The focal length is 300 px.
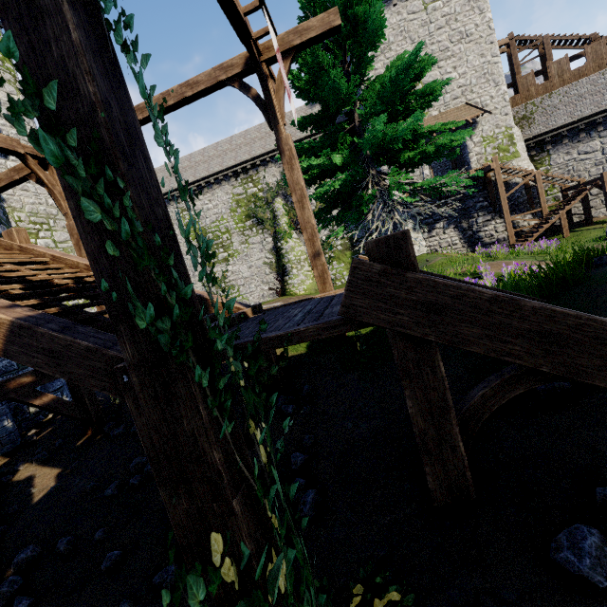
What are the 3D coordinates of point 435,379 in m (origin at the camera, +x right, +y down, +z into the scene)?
(1.15, 0.66, 2.63)

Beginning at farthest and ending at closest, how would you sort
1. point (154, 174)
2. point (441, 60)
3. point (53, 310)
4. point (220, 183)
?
point (220, 183), point (441, 60), point (53, 310), point (154, 174)

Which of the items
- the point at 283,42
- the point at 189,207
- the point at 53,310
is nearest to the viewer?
the point at 189,207

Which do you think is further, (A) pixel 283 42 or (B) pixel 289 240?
(B) pixel 289 240

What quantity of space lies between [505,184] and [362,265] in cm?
2629

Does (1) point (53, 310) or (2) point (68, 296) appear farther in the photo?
(2) point (68, 296)

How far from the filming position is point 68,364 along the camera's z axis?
333 cm

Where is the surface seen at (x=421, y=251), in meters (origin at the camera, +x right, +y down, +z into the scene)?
(9.43, -4.13, 24.25)

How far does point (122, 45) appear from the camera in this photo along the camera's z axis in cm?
144

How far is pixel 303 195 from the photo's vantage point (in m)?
6.81

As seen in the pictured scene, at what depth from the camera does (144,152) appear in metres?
1.50

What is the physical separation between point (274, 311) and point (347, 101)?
6806mm

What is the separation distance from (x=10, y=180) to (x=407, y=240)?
10903mm

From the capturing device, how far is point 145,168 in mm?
1474

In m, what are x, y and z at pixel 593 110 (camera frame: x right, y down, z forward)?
(20.75, -13.82, 21.73)

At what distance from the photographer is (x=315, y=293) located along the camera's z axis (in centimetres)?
2766

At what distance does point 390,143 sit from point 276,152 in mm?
22994

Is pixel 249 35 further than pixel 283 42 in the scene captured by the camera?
No

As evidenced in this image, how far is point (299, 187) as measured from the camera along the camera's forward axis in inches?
268

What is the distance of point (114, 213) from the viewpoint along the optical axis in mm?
1059

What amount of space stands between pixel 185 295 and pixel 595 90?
108 feet

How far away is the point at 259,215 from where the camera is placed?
96.2 feet

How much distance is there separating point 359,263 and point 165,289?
67.2 inches
